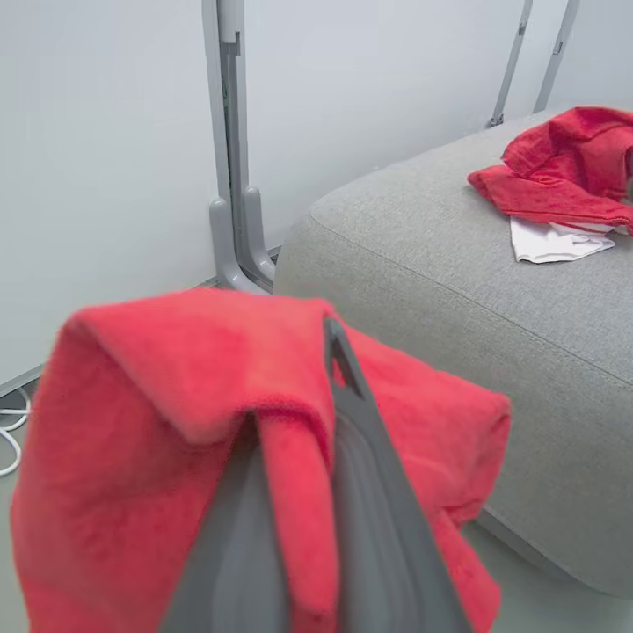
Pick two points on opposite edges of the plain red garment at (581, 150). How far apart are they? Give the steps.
Real size ≈ 12.5 cm
Endpoints: (569, 225), (588, 108)
Size in the image = √((588 - 569)² + (225 - 108)²) = 119 px
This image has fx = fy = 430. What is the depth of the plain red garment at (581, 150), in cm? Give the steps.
Distance from the camera = focal length · real size / size in the image = 430 · 12.5 / 119 = 45.2 cm
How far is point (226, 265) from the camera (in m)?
0.883
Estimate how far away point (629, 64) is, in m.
1.109
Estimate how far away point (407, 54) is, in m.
0.983
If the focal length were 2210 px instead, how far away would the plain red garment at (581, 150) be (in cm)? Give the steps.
Distance from the camera = focal length · real size / size in the image = 2210 · 12.5 / 119 = 232.1 cm
